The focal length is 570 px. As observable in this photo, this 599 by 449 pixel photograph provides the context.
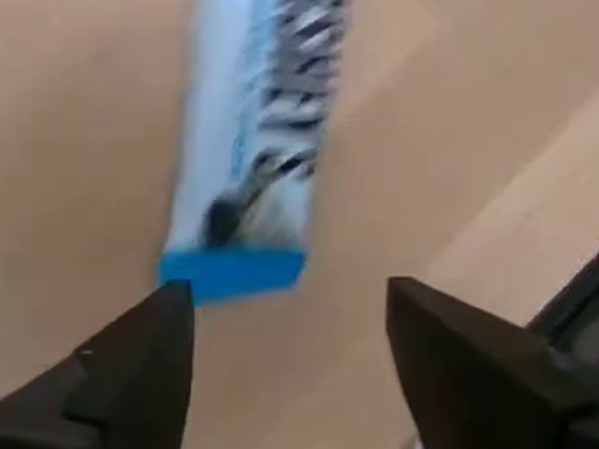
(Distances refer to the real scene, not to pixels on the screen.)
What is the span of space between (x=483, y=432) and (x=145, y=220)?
82 millimetres

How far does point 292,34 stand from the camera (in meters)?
0.121

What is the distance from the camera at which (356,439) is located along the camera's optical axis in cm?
18.2

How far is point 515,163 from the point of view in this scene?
16.2 cm

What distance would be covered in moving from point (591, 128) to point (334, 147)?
0.078 meters

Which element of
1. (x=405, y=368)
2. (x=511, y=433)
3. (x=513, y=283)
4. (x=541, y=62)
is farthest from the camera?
(x=513, y=283)

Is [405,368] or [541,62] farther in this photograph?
[541,62]

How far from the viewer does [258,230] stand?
136 mm

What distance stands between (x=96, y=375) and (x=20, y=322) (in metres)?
0.072

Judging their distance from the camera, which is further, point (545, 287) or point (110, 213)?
point (545, 287)

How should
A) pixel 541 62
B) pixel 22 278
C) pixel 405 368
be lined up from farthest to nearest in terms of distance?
pixel 541 62 → pixel 22 278 → pixel 405 368

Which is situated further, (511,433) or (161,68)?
(161,68)

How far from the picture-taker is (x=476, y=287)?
175 millimetres

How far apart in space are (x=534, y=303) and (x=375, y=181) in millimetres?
76

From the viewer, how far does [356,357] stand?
0.551 ft

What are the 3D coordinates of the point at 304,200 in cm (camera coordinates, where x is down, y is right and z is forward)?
(-0.6, 0.1, 13.9)

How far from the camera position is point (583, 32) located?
0.153 meters

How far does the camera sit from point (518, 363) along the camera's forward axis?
73mm

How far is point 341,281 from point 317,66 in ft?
0.191

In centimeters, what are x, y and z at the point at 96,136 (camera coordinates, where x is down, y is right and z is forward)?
(-1.8, -4.3, 11.5)

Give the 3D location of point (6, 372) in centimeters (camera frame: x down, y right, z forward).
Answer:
(3.5, -6.9, 12.8)

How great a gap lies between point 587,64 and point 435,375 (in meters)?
0.110

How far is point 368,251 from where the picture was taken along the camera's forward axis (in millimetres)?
155
